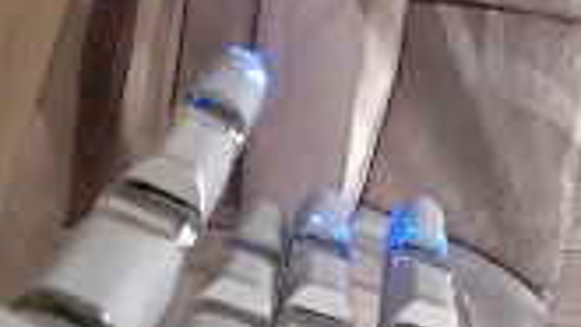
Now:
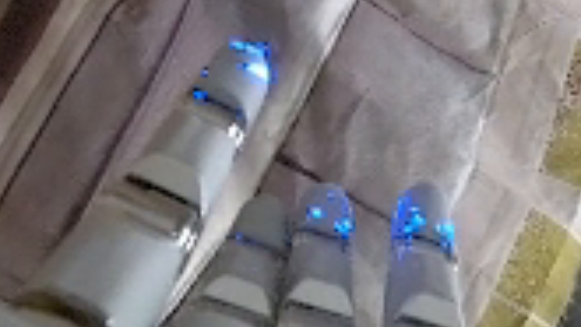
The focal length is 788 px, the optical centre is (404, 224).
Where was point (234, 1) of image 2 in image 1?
out of view
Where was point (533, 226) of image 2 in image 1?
out of view
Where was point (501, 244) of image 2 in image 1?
out of view
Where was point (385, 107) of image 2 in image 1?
out of view
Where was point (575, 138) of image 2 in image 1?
out of view
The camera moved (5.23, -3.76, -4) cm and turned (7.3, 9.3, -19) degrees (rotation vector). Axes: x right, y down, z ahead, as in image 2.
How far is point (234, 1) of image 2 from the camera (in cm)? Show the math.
Same point in image 1: out of view, so can't triangulate
Depth by eye ≈ 64.4 cm
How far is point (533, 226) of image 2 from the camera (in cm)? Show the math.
Same point in image 1: out of view, so can't triangulate
Depth by eye ≈ 66.7 cm
